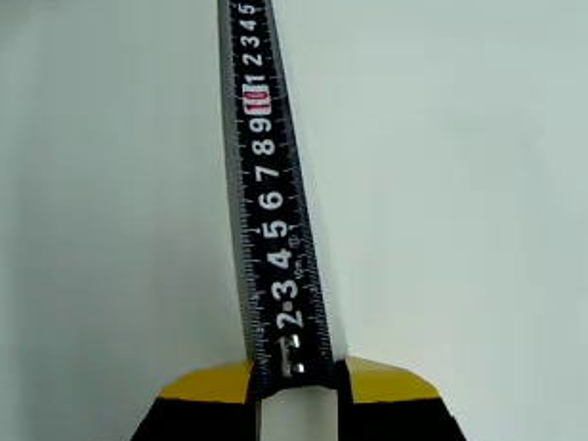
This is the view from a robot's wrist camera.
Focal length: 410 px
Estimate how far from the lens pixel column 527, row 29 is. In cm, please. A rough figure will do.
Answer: 17 centimeters
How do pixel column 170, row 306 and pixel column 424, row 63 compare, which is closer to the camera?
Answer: Pixel column 170, row 306
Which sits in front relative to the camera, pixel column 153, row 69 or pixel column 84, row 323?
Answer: Pixel column 84, row 323
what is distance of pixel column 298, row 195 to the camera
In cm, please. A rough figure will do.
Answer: 14 centimeters
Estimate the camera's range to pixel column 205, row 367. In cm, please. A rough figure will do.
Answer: 13 centimeters
